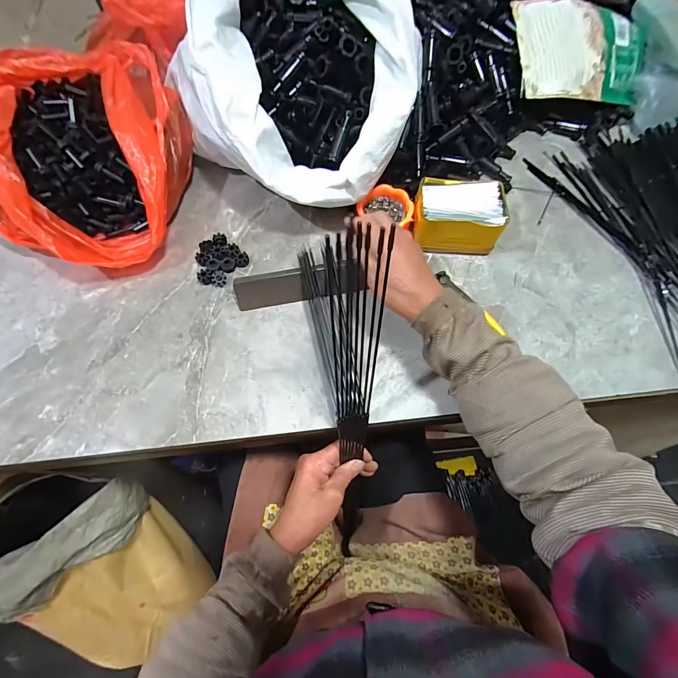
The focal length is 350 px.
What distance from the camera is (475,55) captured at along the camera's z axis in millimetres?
566

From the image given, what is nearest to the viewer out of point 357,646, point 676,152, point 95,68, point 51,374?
point 357,646

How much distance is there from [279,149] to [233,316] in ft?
0.72

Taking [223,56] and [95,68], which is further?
[95,68]

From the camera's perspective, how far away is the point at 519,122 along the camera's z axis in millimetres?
616

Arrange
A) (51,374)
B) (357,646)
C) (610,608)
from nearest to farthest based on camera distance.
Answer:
(610,608), (357,646), (51,374)

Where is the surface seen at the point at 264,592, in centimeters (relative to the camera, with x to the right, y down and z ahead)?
(-7.4, 25.0, 34.0)

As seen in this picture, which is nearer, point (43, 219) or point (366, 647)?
point (366, 647)

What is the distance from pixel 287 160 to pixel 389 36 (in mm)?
180

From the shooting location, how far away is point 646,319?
0.47 metres

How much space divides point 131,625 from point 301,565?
0.52 m

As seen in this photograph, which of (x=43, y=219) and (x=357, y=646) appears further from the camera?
(x=43, y=219)

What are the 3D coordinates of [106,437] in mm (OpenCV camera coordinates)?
(-256, 109, 376)

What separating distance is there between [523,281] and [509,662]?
413 mm

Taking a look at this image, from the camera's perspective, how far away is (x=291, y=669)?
24.4 cm

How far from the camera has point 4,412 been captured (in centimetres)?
38.4

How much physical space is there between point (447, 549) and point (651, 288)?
0.44 metres

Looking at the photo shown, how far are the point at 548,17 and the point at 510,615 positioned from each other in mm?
868

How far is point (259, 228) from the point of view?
0.50 meters

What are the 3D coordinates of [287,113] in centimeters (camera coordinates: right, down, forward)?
(-7.2, -31.3, 48.8)

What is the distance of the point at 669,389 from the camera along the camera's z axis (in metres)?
0.43

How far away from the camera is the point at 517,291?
47.8 cm

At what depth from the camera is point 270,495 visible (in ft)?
1.60
